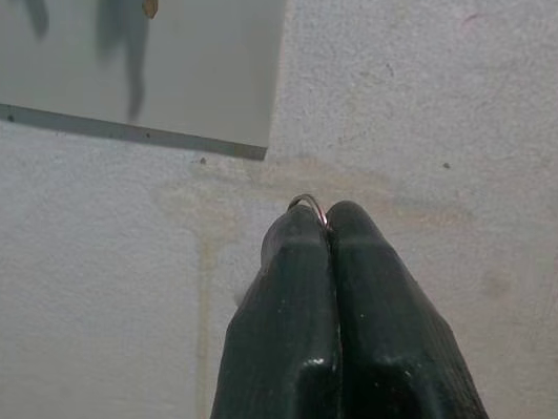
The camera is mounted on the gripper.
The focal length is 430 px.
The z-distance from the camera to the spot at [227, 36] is 214 millimeters.
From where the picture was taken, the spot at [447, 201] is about 242 millimeters away.
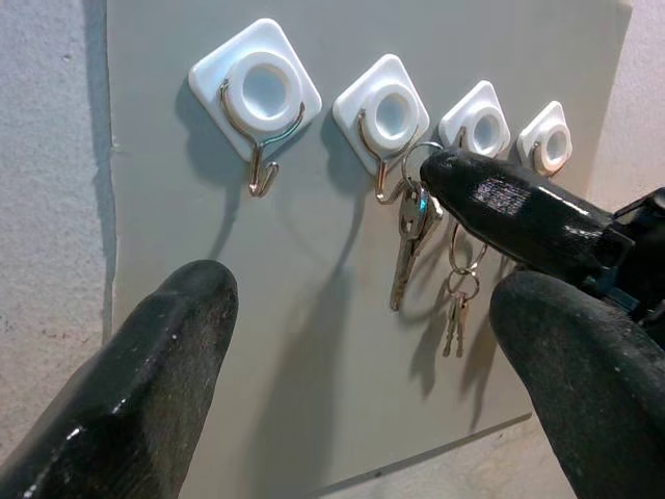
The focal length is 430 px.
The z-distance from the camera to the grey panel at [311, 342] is 215 millimeters.
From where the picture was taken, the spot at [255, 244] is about 187 millimeters away.
